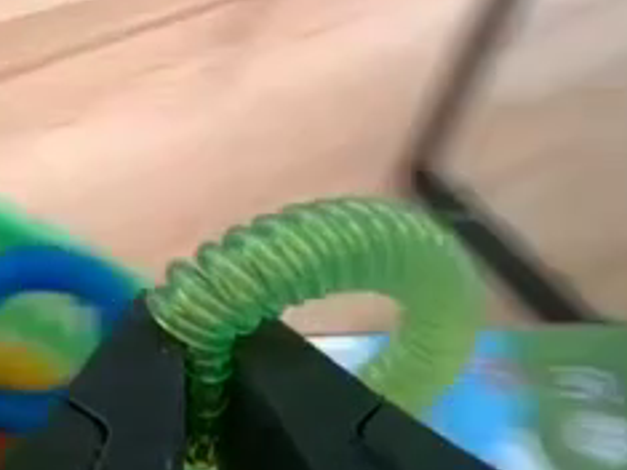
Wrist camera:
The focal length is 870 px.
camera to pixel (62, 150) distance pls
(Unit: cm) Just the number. 26.8
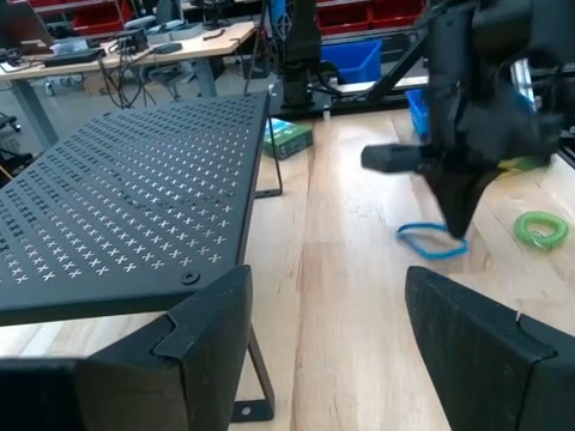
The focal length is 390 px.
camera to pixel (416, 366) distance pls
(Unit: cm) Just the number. 28.6
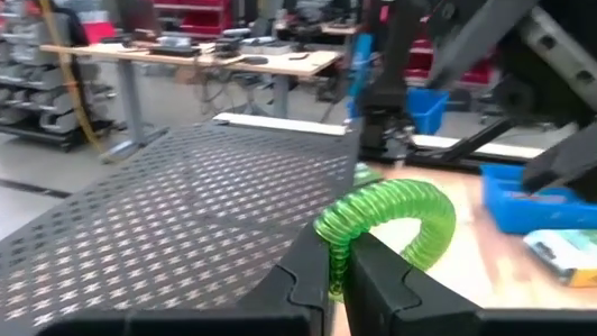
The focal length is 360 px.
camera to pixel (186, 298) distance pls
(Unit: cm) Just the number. 19.3
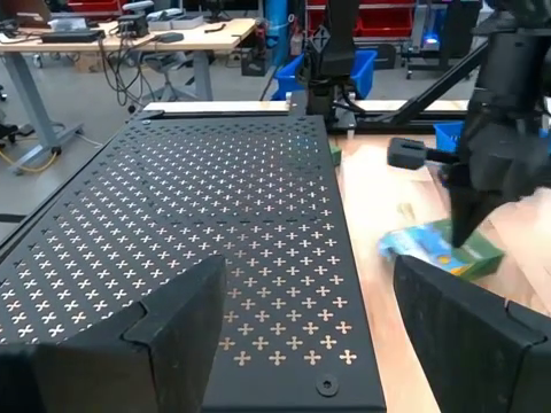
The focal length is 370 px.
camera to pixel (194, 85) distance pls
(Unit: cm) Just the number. 324.5
